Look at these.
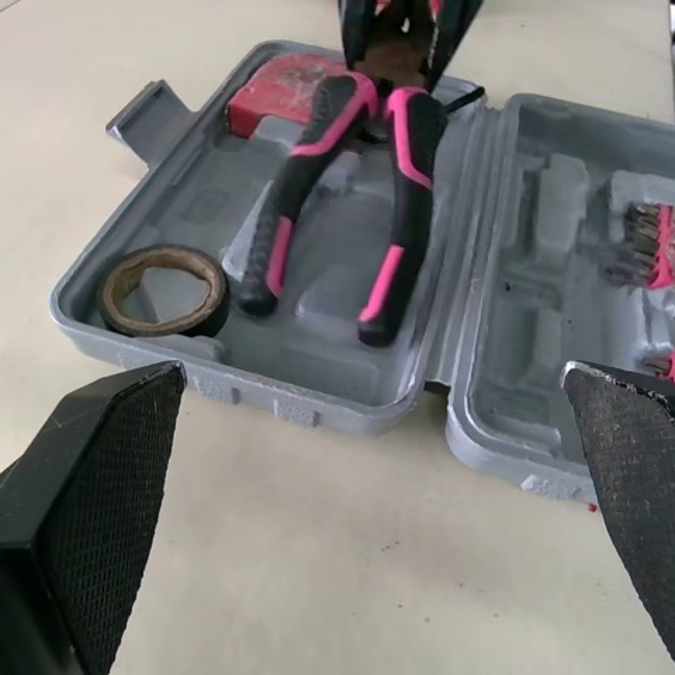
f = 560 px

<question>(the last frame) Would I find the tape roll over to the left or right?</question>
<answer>Left.</answer>
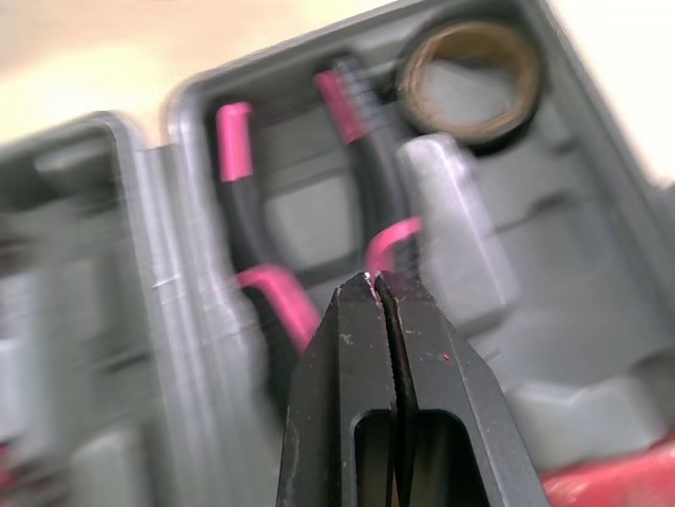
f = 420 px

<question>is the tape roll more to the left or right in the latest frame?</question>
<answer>Right.</answer>
